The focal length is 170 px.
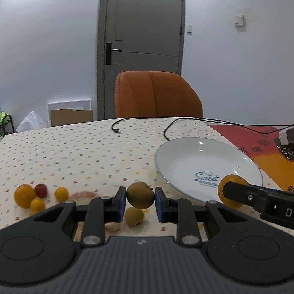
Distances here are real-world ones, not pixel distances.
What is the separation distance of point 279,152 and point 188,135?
1.110 feet

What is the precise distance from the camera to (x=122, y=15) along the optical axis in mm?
1259

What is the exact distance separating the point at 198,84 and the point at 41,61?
5.042ft

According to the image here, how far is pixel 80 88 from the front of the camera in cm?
151.0

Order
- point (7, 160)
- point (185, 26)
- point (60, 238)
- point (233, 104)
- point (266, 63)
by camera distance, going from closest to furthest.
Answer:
point (60, 238) < point (7, 160) < point (266, 63) < point (233, 104) < point (185, 26)

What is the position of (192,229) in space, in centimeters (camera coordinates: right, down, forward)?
(2.1, 3.7, 6.8)

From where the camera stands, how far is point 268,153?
430mm

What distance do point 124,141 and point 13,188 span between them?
0.28 m

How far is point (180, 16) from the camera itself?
1387mm

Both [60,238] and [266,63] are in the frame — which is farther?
[266,63]

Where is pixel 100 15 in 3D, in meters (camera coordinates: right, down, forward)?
(-0.433, -1.272, 1.198)

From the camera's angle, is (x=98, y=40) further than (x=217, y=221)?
Yes

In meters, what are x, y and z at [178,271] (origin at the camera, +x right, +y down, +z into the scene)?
(0.011, 0.040, 0.042)

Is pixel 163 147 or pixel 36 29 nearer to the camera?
pixel 163 147

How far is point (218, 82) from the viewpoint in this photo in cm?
117.4

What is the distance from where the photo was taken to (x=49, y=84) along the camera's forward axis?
1386 mm

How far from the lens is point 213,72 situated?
3.944 feet

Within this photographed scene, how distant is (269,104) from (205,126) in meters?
0.57

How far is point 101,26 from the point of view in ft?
4.14

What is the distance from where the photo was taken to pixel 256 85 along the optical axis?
82.8 centimetres

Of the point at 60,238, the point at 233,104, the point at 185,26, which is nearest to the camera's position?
the point at 60,238

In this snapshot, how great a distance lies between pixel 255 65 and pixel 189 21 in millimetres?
994

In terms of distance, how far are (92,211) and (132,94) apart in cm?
59.2
